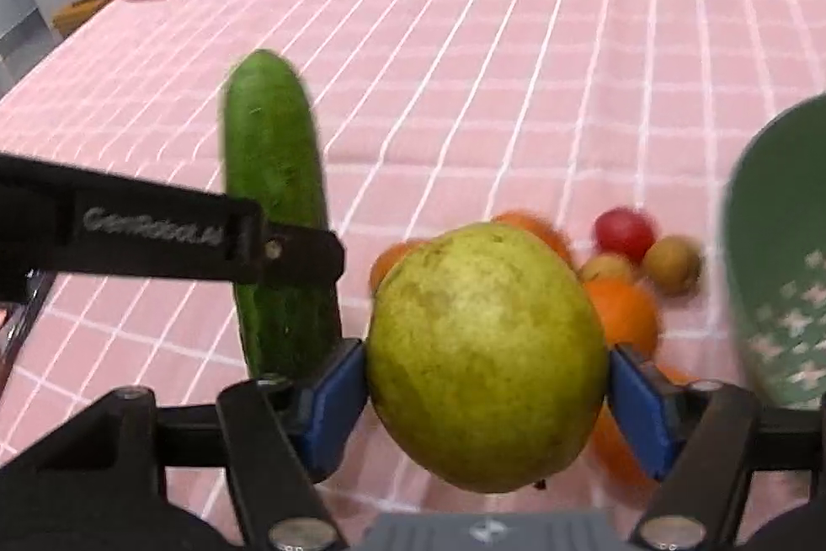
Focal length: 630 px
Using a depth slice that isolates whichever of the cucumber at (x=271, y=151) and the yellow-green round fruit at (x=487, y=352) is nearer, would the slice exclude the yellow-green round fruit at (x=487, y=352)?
No
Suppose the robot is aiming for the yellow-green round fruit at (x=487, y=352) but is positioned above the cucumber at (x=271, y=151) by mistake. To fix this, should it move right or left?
Right
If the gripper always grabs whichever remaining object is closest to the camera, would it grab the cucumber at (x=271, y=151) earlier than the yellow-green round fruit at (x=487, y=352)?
No
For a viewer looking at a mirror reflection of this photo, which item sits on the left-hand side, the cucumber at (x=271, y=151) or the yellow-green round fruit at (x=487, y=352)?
The yellow-green round fruit
